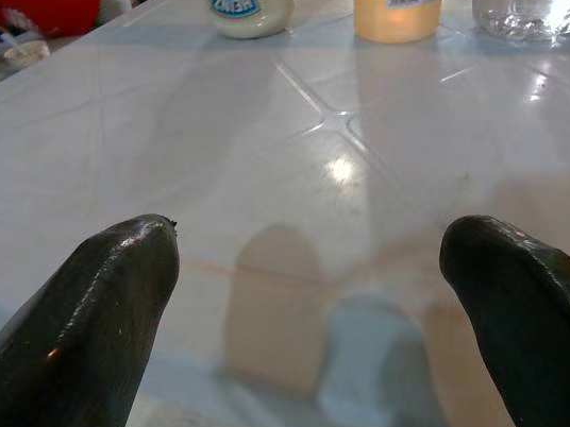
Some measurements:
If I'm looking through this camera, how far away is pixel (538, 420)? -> about 7.1 cm
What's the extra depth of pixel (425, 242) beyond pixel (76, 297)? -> about 7.5 cm
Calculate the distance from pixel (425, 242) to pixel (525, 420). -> about 7.0 cm
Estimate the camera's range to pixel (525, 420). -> about 7.4 cm
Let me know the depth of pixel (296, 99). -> about 22.3 cm
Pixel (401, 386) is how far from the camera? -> about 10.7 cm
